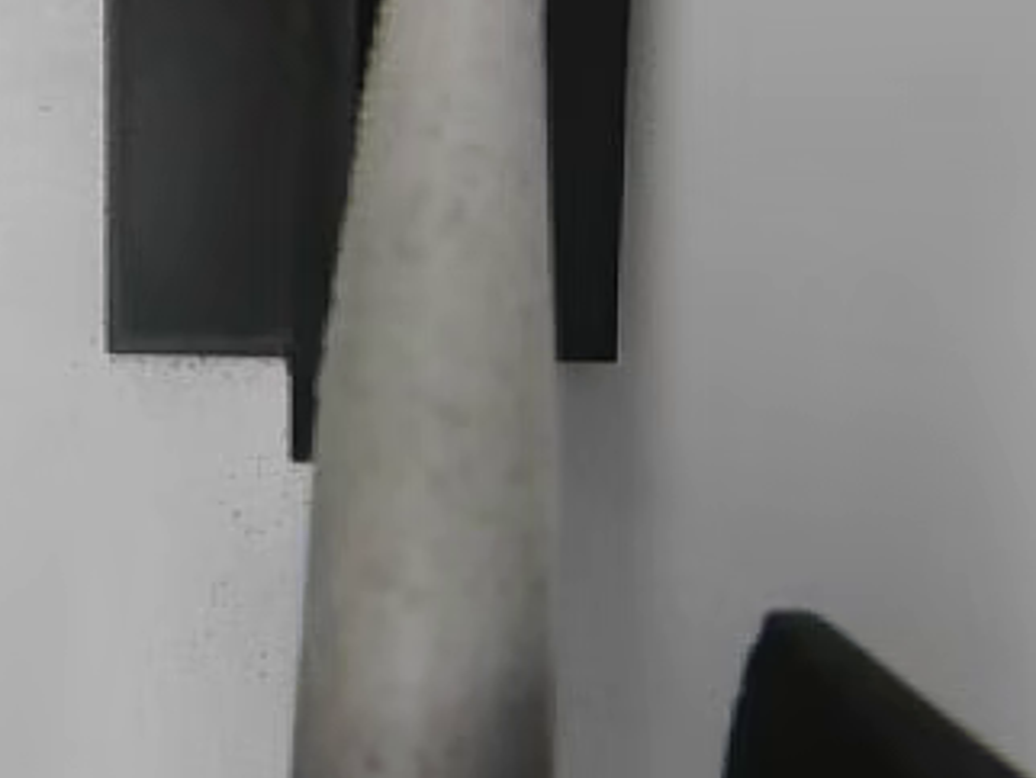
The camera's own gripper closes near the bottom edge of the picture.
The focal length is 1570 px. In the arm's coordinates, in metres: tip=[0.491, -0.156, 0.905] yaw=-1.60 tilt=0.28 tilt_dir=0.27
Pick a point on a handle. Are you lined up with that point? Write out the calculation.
Handle: at (429, 509)
Going straight down, the gripper lands at: (338, 750)
Offset right in the picture: about 0.006 m
Offset up in the picture: about 0.023 m
Picture right, in the arm's axes = (cos(yaw), sin(yaw)) = (cos(-1.60), sin(-1.60)) = (-0.029, -1.000)
Picture up, in the arm's axes = (-sin(yaw), cos(yaw)) = (1.000, -0.029)
Move = offset right * picture right + offset up * picture up = 0.006 * (-0.029, -1.000) + 0.023 * (1.000, -0.029) = (0.023, -0.007) m
Goal = tip + move = (0.491, -0.156) + (0.023, -0.007) = (0.514, -0.163) m
Distance to move = sqrt(0.023^2 + (-0.007)^2) = 0.024 m
Lined up (within 0.02 m)? 0.024 >= 0.02, so no
